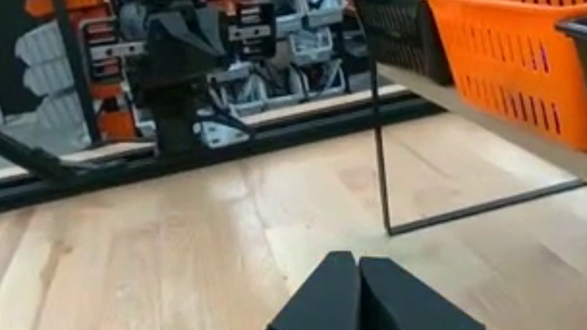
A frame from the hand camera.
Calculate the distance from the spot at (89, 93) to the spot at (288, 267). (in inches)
Approximately 92.7 inches.
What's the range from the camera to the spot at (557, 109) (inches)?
Approximately 9.6 inches.
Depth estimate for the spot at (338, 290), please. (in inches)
Approximately 3.4 inches.
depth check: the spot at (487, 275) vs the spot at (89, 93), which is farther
The spot at (89, 93).
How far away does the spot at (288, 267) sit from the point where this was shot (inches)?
Approximately 19.8 inches.
